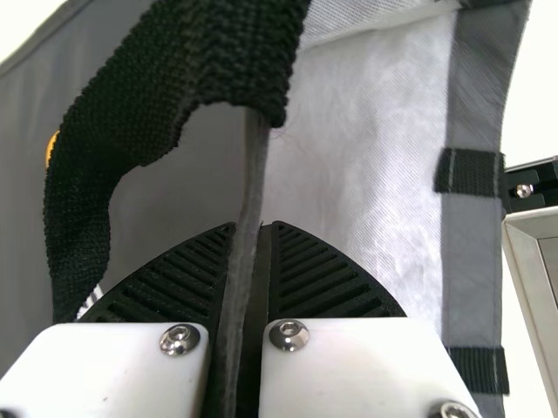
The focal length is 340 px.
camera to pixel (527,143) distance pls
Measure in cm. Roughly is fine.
About 42 cm.

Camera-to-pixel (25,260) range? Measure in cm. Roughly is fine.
About 41 cm.

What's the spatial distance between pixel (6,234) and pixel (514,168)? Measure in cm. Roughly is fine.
About 56 cm.

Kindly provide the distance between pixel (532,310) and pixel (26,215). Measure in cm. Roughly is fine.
About 67 cm.

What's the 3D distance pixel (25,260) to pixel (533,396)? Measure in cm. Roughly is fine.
About 71 cm.

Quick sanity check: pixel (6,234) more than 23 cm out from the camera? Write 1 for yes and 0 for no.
1

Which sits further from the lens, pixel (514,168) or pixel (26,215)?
Pixel (26,215).

